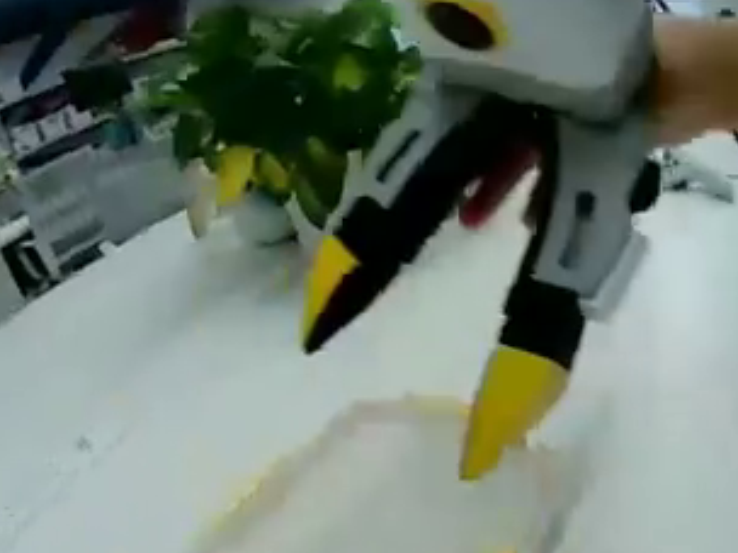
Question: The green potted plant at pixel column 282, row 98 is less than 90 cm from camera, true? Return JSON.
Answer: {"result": true}

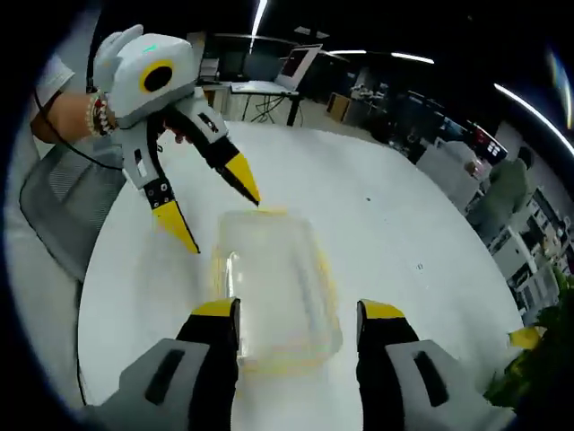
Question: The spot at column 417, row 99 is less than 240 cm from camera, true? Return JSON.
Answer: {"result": false}

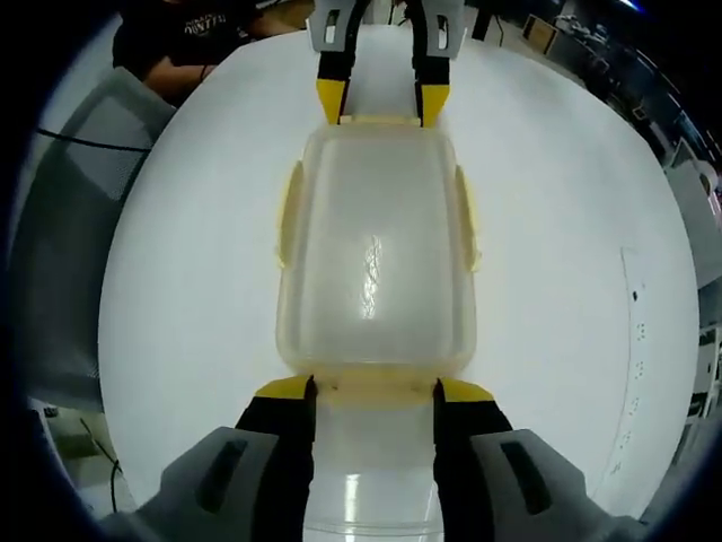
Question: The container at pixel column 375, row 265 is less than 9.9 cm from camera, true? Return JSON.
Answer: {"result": false}

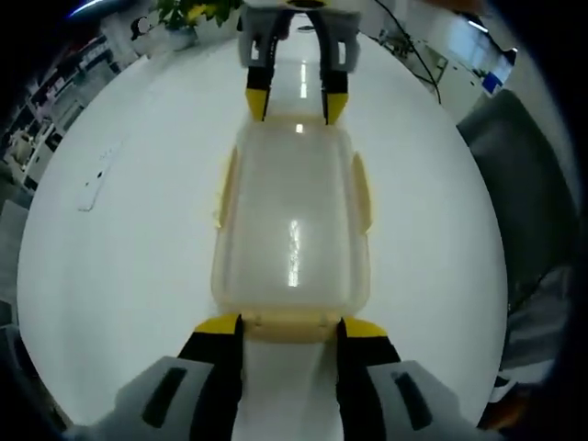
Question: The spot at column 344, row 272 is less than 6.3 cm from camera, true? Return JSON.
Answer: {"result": false}

